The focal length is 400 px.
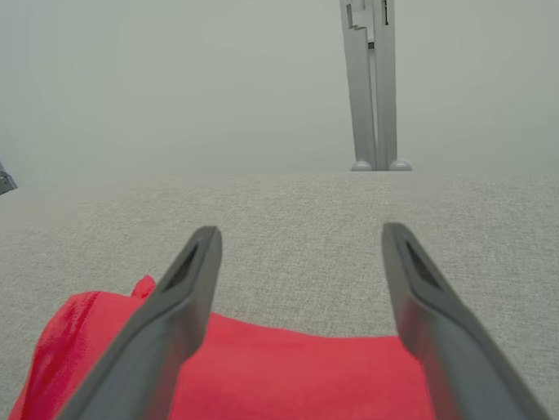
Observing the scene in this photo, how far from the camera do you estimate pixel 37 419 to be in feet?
0.640

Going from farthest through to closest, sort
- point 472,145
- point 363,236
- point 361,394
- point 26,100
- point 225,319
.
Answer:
point 26,100 → point 472,145 → point 363,236 → point 225,319 → point 361,394

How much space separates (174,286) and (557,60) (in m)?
0.663

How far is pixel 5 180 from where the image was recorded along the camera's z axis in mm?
1110

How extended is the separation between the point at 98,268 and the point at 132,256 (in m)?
0.030

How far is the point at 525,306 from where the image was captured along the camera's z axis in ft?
0.763

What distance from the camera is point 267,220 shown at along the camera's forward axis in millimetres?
365

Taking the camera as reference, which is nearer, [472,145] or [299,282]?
[299,282]

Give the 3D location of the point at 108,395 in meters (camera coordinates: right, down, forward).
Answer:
(-0.026, 0.028, 0.062)

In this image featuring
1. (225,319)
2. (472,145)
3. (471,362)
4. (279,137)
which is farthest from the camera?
(279,137)

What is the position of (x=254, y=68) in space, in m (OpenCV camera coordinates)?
(-0.044, -0.249, 0.705)

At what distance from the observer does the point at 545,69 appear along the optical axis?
1.845 ft

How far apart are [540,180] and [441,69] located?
1.042 ft

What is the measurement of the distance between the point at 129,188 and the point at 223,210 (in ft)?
0.537

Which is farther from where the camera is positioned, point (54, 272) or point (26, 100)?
point (26, 100)

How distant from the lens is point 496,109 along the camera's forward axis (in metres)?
0.612

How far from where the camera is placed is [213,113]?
0.782 metres

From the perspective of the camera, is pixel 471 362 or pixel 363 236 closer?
pixel 471 362

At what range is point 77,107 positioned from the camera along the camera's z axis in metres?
0.884

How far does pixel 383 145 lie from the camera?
2.333ft

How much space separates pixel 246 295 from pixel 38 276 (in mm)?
204

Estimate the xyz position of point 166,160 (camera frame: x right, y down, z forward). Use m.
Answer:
(-0.247, -0.108, 0.885)

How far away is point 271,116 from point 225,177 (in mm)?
308
